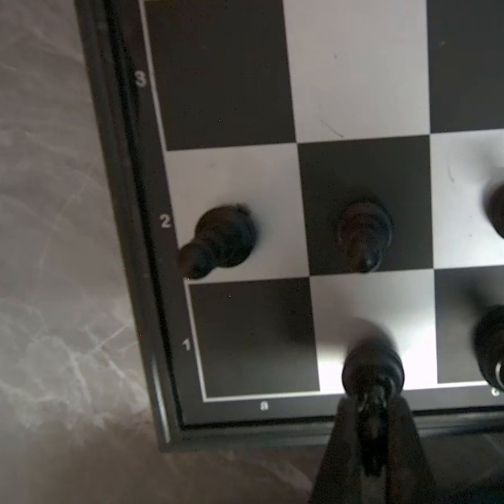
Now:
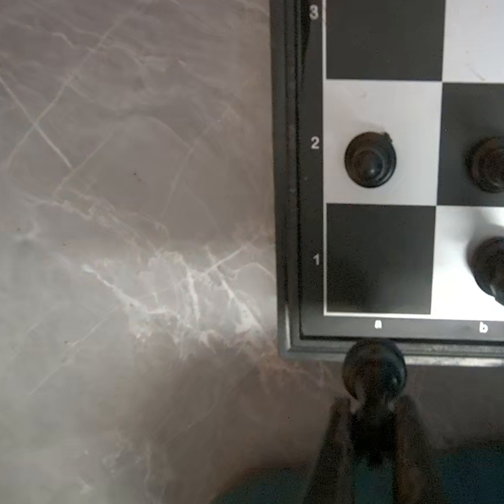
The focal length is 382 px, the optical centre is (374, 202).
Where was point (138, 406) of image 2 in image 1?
[38, 496]
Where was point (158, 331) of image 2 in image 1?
[48, 419]
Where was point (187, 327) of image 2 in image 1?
[79, 412]
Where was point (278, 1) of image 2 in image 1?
[97, 71]
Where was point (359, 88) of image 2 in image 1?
[205, 158]
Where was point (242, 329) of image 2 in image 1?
[139, 409]
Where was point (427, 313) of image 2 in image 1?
[316, 389]
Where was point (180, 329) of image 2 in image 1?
[71, 414]
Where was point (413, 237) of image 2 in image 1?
[288, 312]
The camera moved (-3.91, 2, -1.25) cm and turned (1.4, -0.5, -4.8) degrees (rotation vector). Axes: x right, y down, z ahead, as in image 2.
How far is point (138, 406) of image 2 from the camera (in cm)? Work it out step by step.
Match in image 1: (38, 496)
Lens distortion: small, but non-square pixels can throw off triangulation
Estimated depth ≈ 15.9 cm
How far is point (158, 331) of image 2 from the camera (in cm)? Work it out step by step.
Match in image 1: (48, 419)
Lens distortion: small, but non-square pixels can throw off triangulation
Estimated depth ≈ 15.3 cm
